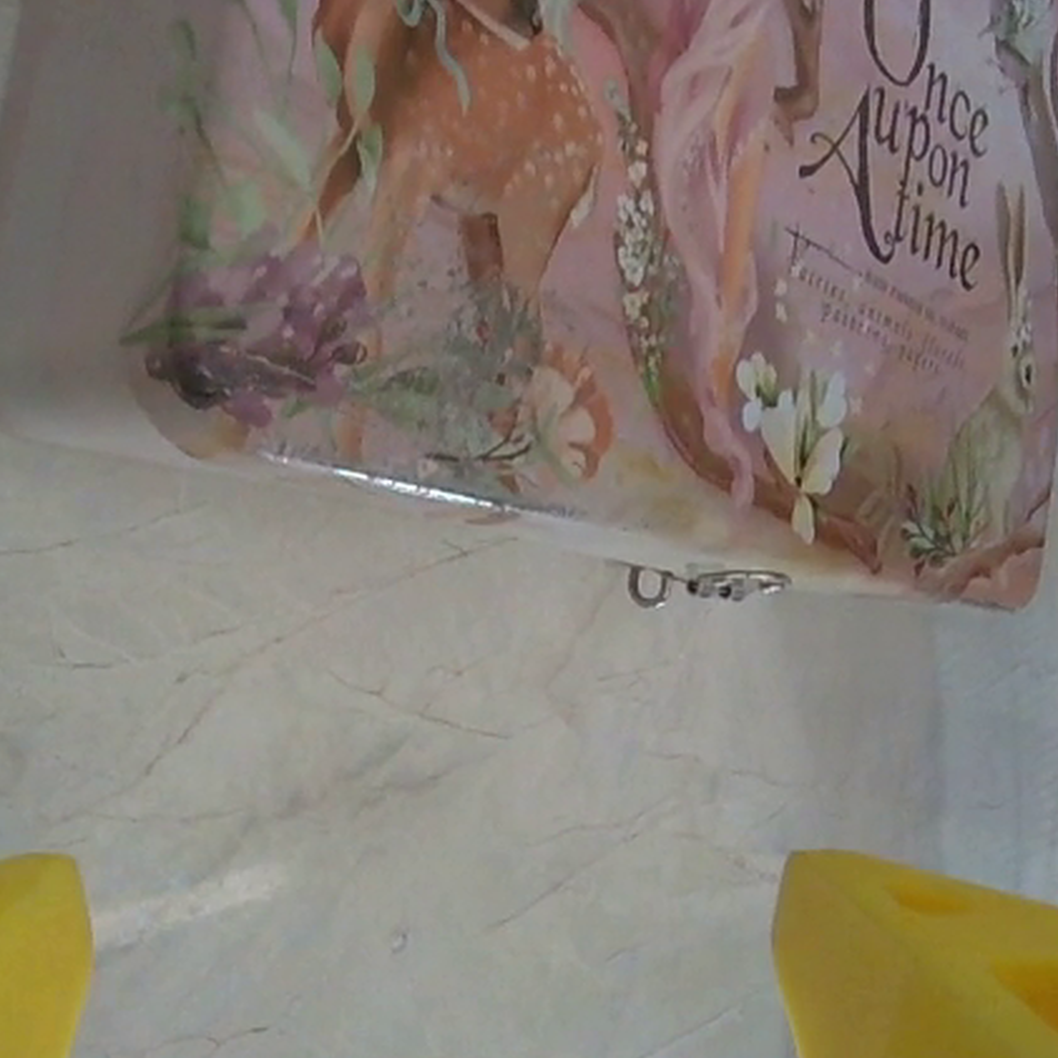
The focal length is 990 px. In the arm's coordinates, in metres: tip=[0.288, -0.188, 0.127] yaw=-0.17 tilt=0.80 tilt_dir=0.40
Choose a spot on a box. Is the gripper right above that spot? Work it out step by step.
Box: at (639, 227)
Going straight down, the gripper lands at: (23, 707)
Gap right in the picture: about 0.058 m
Gap up in the picture: about 0.076 m
Picture right, in the arm's axes = (cos(yaw), sin(yaw)) = (cos(-0.17), sin(-0.17)) = (0.986, -0.169)
Picture up, in the arm's axes = (-sin(yaw), cos(yaw)) = (0.169, 0.986)
Move = gap right * picture right + gap up * picture up = 0.058 * (0.986, -0.169) + 0.076 * (0.169, 0.986) = (0.070, 0.065) m
Target = tip + move = (0.288, -0.188) + (0.070, 0.065) = (0.358, -0.123) m
Length of the move = sqrt(0.070^2 + 0.065^2) = 0.096 m
Lined up (within 0.02 m)? 0.096 >= 0.02, so no
